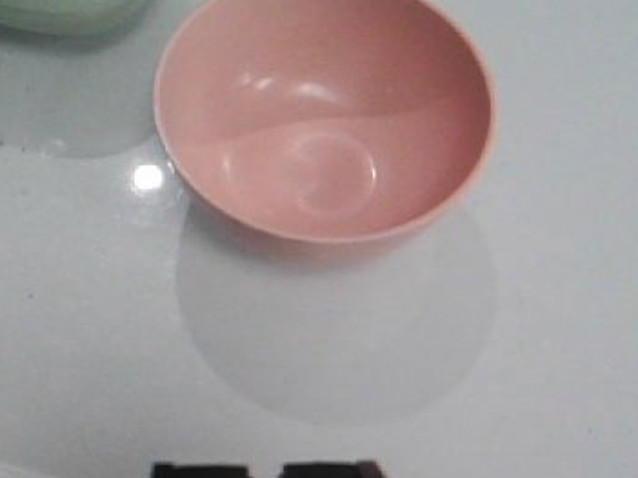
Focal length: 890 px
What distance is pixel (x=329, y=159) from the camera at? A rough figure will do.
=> Maybe 40 cm.
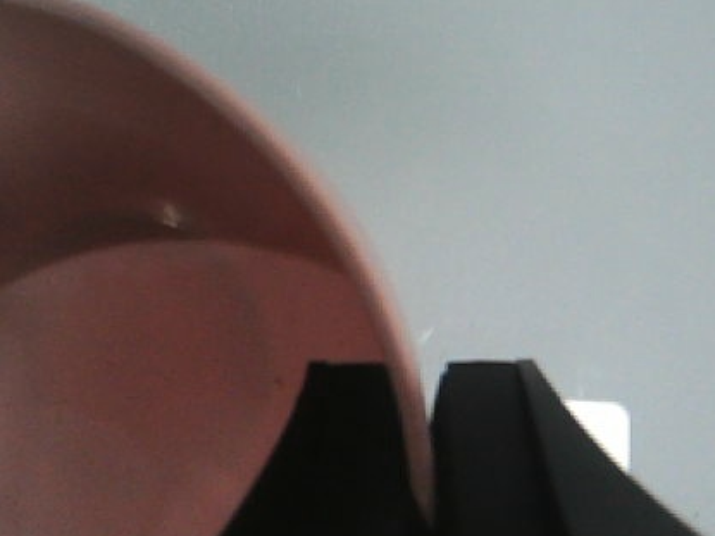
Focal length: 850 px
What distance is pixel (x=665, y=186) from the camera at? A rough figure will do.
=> Maybe 30 cm.
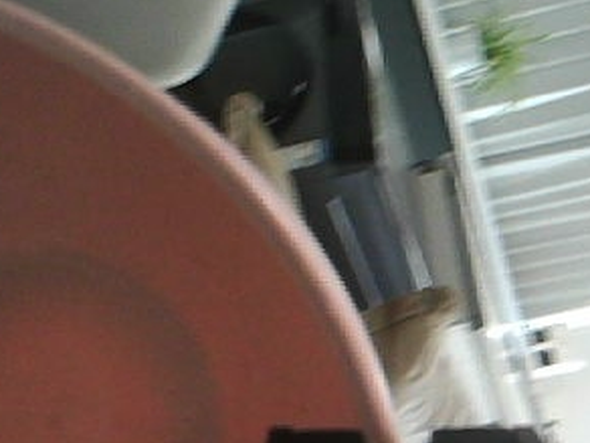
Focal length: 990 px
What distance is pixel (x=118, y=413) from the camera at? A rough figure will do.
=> Maybe 17 cm.
